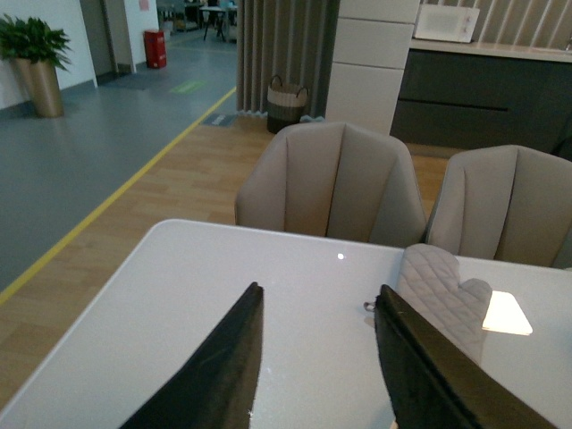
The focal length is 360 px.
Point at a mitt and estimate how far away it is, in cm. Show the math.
Location: (442, 290)
Edges: (403, 254), (482, 323)
Apparent size = sqrt((482 - 403)^2 + (323 - 254)^2) = 105 px
Real size: about 18.6 cm
Distance = focal length * real size / apparent size = 360 * 18.6 / 105 = 63.8 cm
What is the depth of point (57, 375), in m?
0.464
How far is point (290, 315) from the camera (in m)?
0.578
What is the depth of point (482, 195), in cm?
81.6
